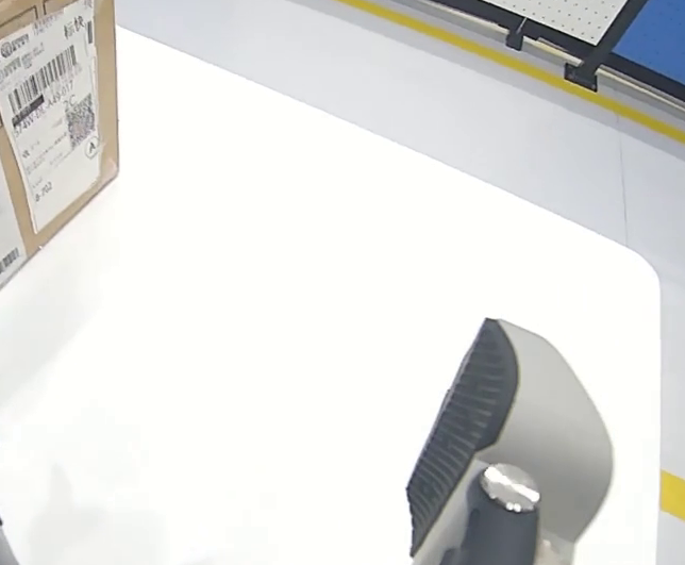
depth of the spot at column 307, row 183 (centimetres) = 43.6
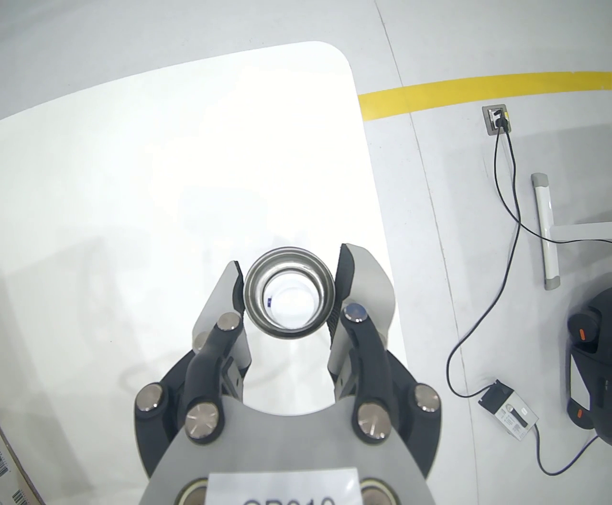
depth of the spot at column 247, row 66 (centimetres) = 18.0
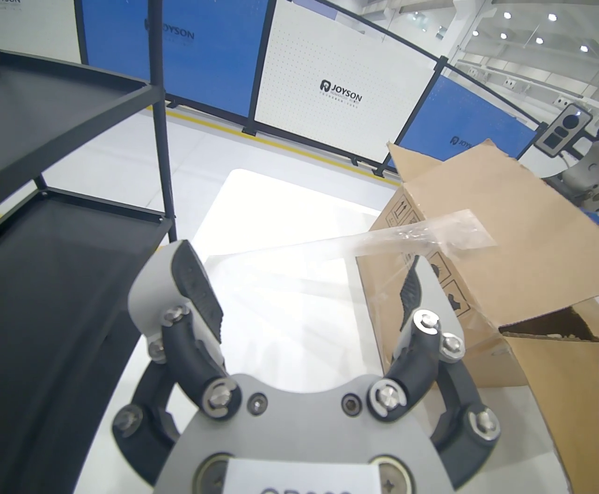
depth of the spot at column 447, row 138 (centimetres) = 231.5
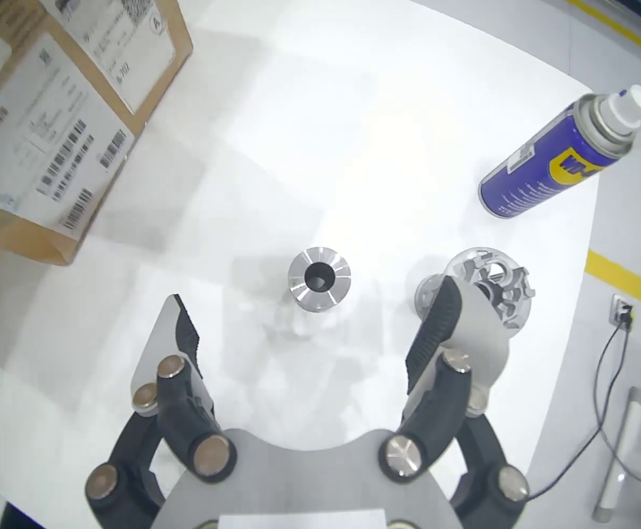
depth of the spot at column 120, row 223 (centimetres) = 20.6
